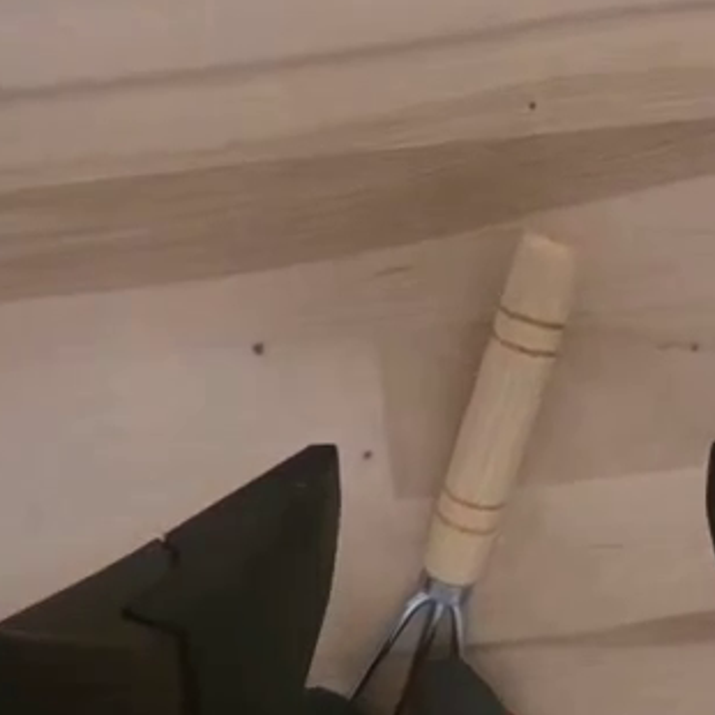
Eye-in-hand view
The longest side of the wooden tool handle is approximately 9.4 centimeters.
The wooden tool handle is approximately 1.6 centimeters in width.
